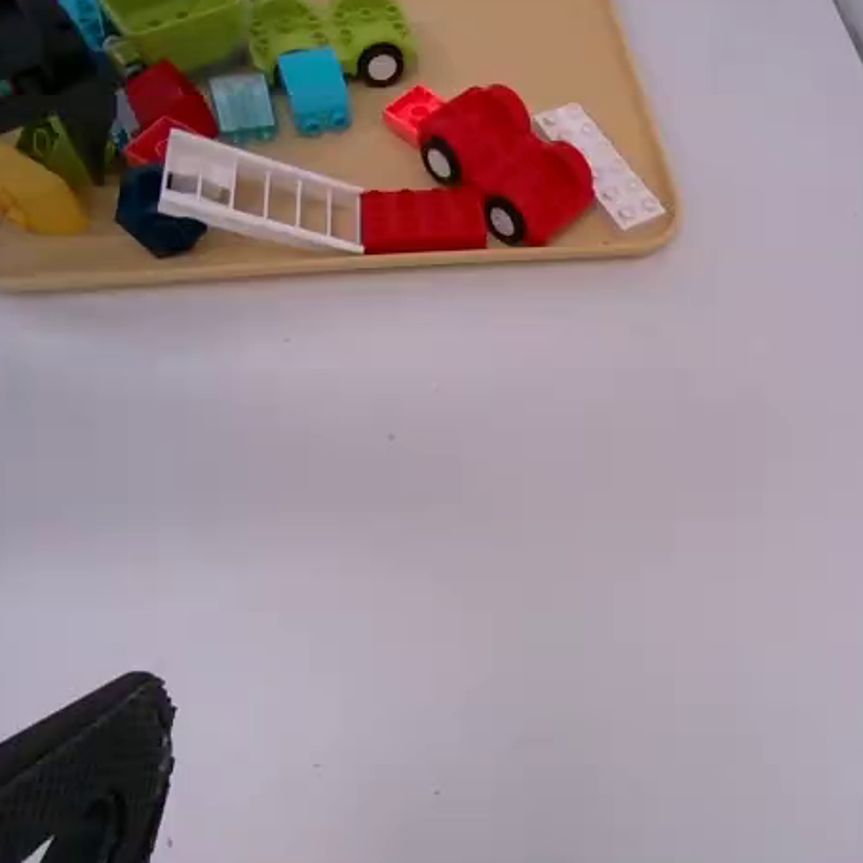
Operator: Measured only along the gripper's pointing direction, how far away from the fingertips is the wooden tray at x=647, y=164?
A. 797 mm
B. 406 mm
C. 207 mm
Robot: B
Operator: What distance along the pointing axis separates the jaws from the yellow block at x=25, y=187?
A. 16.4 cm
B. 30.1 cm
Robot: B
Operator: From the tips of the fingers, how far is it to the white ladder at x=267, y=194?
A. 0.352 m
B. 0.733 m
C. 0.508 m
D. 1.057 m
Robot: A
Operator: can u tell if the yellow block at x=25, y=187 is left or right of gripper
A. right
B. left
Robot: B
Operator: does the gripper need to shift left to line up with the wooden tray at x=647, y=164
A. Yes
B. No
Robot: B
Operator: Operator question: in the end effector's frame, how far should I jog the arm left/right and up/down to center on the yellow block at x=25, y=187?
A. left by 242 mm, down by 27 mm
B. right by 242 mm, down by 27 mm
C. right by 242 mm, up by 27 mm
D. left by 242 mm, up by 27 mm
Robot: D
